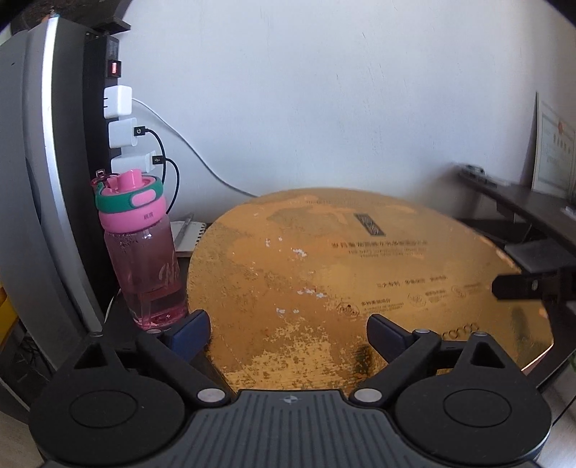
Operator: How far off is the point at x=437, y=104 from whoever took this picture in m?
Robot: About 0.453 metres.
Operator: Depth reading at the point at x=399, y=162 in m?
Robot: About 0.515 metres.
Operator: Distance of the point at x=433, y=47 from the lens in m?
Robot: About 0.383 metres.
